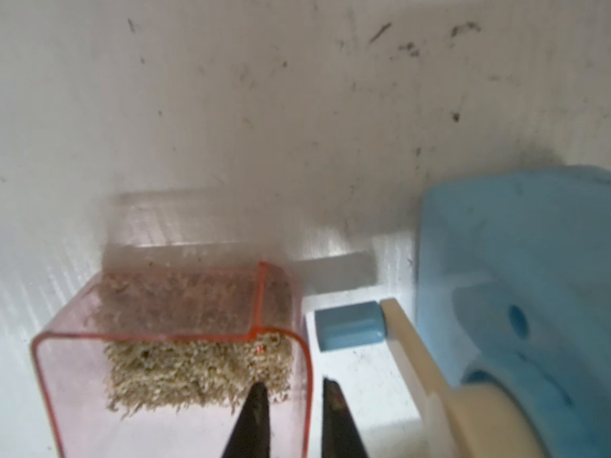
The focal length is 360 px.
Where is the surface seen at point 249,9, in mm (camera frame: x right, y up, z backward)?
(-14, 49, -82)

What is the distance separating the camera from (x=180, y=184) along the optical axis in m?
0.095

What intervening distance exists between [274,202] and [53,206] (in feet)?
0.193

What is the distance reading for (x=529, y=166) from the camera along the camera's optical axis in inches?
4.36

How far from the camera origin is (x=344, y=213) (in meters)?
0.107

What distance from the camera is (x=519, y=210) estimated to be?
8.7 cm

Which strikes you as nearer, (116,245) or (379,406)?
(116,245)

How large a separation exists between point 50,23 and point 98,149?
28mm

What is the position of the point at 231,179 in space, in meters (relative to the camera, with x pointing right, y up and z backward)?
(-0.021, 0.013, -0.097)

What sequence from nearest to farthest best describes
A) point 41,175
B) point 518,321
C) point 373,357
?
point 518,321
point 41,175
point 373,357

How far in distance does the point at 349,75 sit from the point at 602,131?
0.081m

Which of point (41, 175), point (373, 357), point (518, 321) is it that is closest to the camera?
point (518, 321)

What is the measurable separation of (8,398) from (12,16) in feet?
0.343

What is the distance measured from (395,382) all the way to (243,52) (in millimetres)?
118

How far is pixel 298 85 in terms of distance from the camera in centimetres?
9.0

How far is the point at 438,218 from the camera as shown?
0.314 feet

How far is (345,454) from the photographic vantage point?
7.4 cm

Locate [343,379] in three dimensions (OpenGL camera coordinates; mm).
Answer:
(13, -50, -132)

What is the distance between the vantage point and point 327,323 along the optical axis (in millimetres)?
100

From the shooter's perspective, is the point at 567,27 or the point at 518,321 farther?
the point at 567,27

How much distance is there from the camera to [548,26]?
9.5 cm
